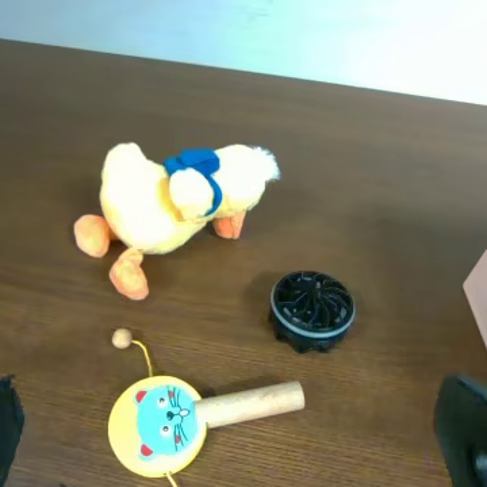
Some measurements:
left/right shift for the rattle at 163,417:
Left 3 cm.
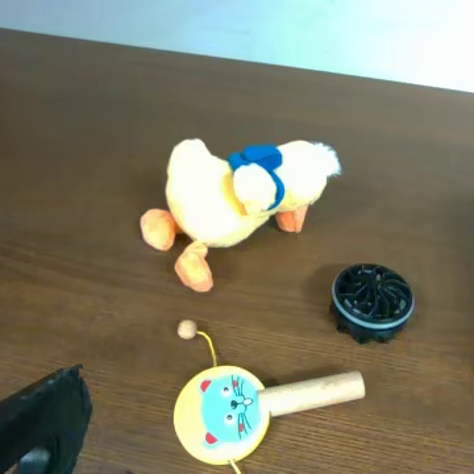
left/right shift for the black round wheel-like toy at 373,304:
Right 5 cm.
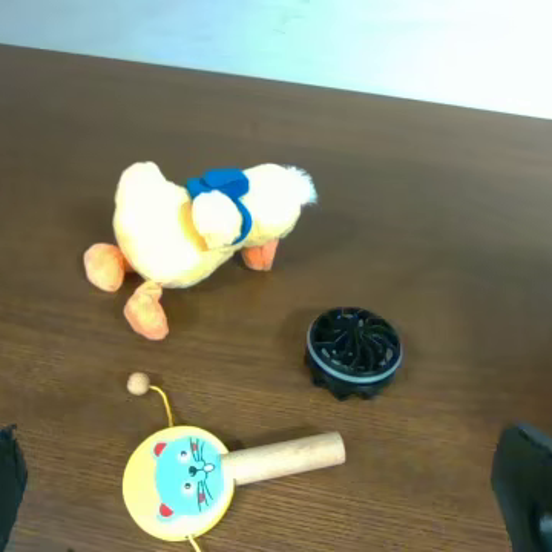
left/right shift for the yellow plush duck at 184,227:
Left 4 cm.
